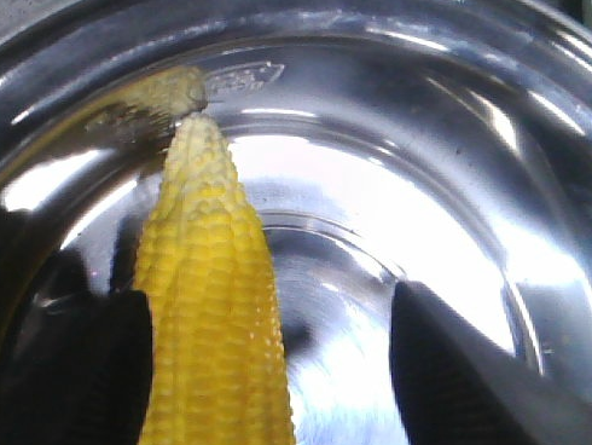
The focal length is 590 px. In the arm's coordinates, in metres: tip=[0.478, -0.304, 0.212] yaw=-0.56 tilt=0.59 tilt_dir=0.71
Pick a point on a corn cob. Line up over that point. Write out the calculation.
Corn cob: pixel (218, 433)
Where the gripper would land: (240, 315)
Error right in the picture ≈ -0.005 m
Error up in the picture ≈ -0.028 m
Picture right, in the arm's axes = (cos(yaw), sin(yaw)) = (cos(-0.56), sin(-0.56)) = (0.847, -0.531)
Picture up, in the arm's axes = (-sin(yaw), cos(yaw)) = (0.531, 0.847)
Move = error right × picture right + error up × picture up = -0.005 × (0.847, -0.531) + (-0.028) × (0.531, 0.847) = (-0.019, -0.021) m
New position = tip + move = (0.478, -0.304) + (-0.019, -0.021) = (0.459, -0.325) m
Length of the move = √((-0.019)² + (-0.021)²) = 0.028 m
Already lined up (within 0.02 m)? 0.028 ≥ 0.02, so no
